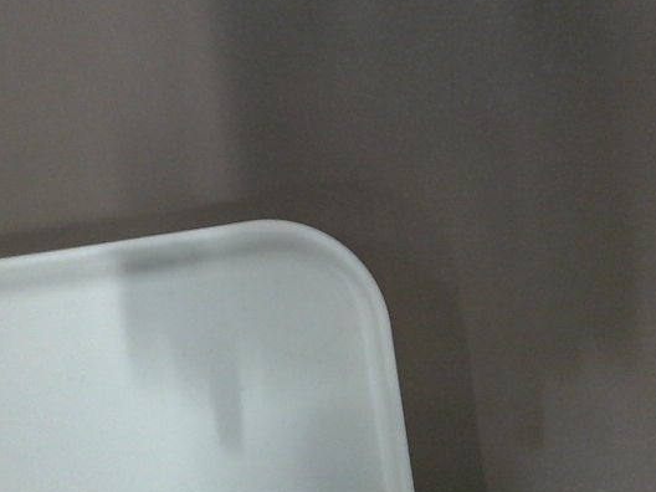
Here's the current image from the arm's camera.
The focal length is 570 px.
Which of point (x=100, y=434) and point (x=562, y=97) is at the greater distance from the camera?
point (x=100, y=434)
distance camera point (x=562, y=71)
15.5cm
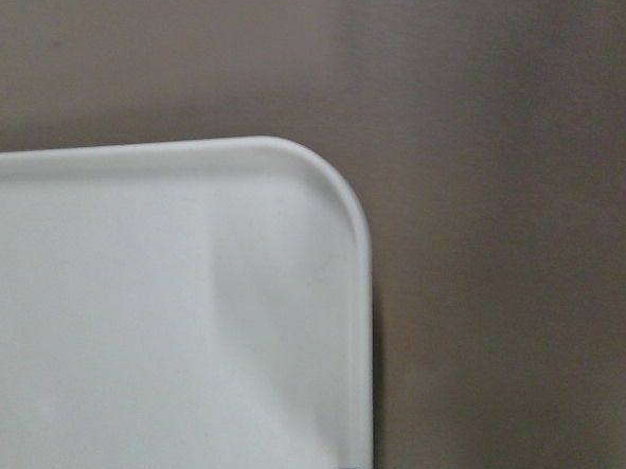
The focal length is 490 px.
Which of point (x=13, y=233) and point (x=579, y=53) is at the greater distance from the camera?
point (x=13, y=233)
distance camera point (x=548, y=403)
18.5cm
